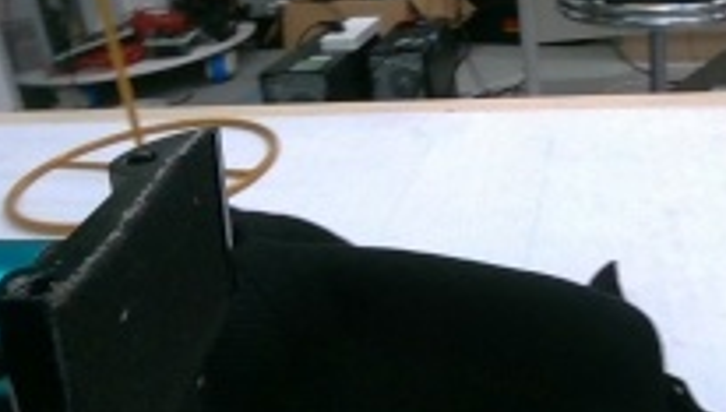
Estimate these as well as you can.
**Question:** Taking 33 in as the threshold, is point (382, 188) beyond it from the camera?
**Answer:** No.

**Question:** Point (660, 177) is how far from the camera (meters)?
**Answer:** 0.376

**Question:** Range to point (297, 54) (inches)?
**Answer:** 71.4

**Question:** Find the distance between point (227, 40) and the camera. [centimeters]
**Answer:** 310.4

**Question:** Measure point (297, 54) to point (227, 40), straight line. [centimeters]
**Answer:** 138.3

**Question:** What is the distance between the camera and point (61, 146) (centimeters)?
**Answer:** 55.9

